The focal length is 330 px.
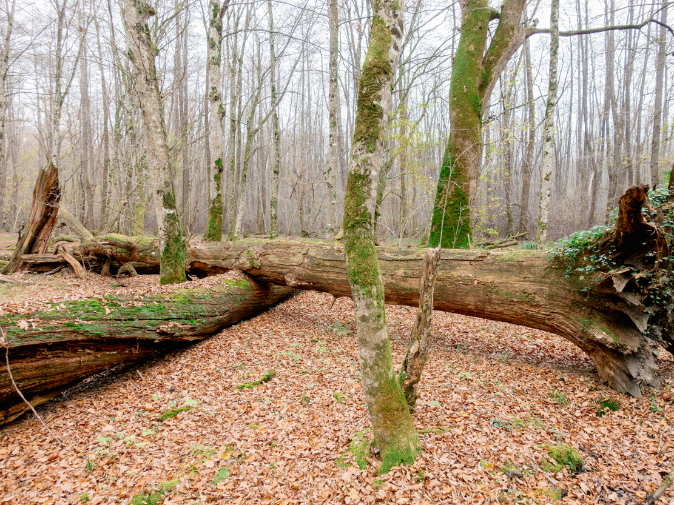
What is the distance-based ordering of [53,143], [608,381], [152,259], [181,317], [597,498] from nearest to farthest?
1. [597,498]
2. [608,381]
3. [181,317]
4. [152,259]
5. [53,143]

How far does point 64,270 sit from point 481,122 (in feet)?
37.1

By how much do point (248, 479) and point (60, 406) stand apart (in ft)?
8.89

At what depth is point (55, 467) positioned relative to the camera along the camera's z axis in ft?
10.1

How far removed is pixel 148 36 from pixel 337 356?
261 inches

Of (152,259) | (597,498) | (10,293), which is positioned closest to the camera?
(597,498)

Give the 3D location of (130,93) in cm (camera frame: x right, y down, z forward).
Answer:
(-828, -639, 1352)

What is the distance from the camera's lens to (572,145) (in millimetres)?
25973

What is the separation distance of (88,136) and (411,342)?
26.1 m

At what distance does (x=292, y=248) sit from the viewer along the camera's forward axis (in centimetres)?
647

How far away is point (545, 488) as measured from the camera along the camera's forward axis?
248cm

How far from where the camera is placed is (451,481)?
2544 millimetres

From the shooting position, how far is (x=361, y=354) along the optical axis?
2.70 meters

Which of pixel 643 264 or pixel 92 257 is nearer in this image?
pixel 643 264

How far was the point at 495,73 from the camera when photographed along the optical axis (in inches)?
284

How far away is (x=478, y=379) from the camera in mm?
4107

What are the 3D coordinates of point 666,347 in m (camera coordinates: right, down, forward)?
(3.84, 1.10, 3.65)

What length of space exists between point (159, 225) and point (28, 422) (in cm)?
364

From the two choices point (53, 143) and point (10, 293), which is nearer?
point (10, 293)

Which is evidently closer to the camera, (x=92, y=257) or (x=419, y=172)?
(x=92, y=257)

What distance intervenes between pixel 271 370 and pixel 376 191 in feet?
10.7

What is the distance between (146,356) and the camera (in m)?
4.88

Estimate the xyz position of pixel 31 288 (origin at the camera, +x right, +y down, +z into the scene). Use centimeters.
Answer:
(-681, 80, 763)
